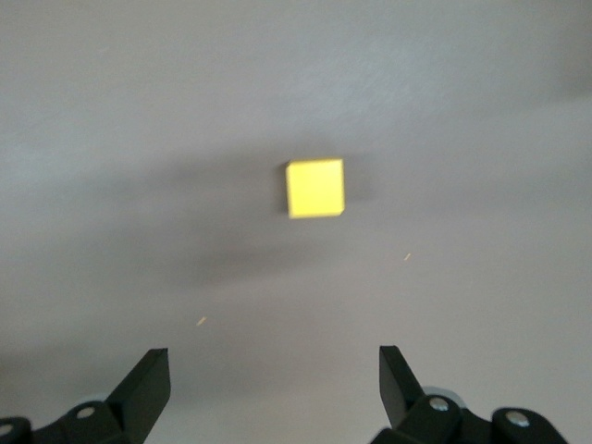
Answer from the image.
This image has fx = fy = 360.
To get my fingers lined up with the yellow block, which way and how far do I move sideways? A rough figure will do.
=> Right: 29 mm
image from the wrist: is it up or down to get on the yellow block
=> Up
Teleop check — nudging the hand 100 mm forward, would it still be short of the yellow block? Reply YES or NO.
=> YES
